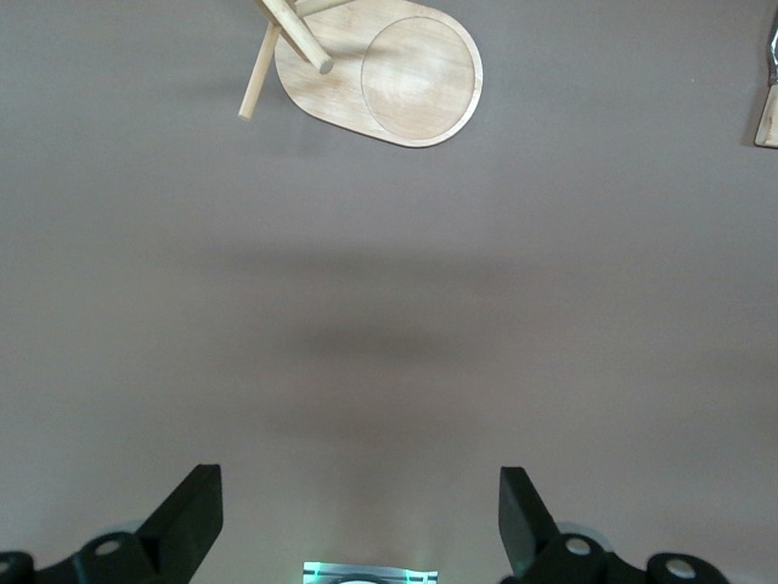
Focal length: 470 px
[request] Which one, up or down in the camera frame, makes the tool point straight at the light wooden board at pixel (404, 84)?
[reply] Up.
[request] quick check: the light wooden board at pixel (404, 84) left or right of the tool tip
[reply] Right.
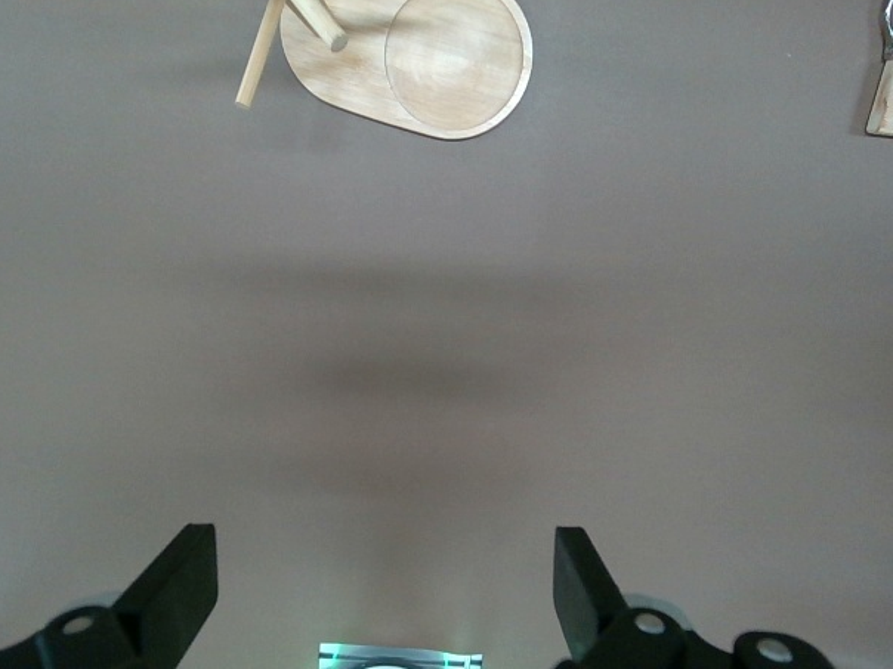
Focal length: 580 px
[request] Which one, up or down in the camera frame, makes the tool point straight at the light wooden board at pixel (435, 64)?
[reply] Up.
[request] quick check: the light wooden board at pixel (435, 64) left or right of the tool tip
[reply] Right.
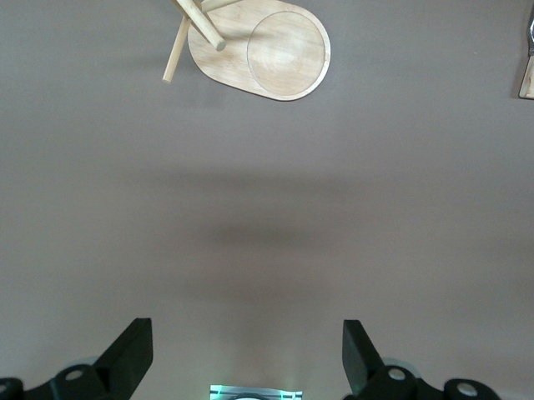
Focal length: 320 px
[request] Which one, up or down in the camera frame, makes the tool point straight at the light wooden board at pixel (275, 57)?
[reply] Up.
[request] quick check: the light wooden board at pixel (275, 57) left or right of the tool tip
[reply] Right.
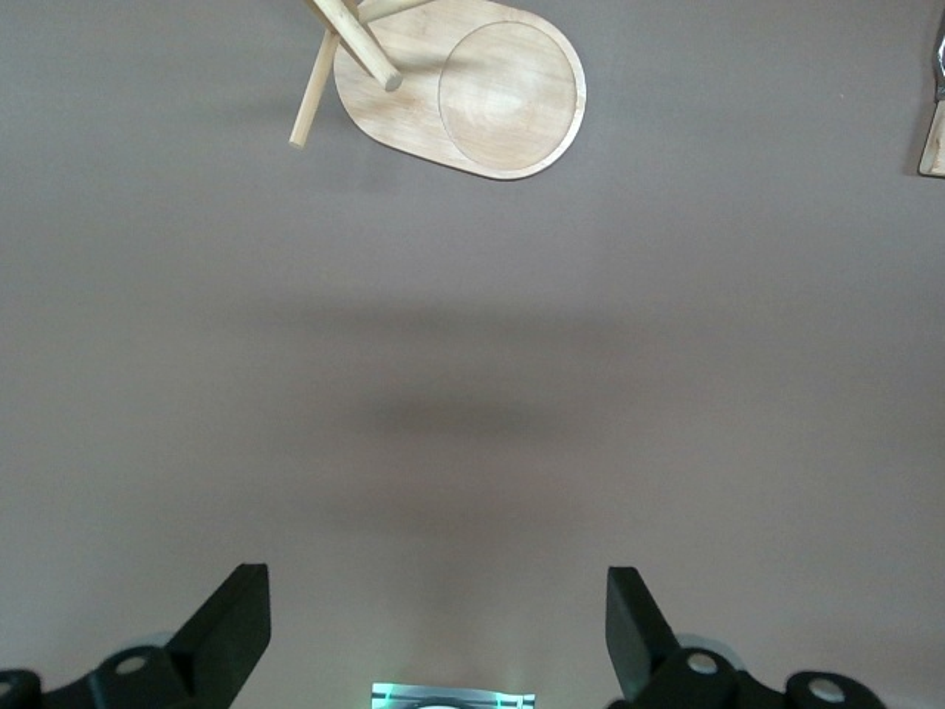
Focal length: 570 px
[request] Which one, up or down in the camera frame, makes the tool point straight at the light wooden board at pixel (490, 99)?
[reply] Up.
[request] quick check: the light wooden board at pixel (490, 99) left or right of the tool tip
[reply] Right.
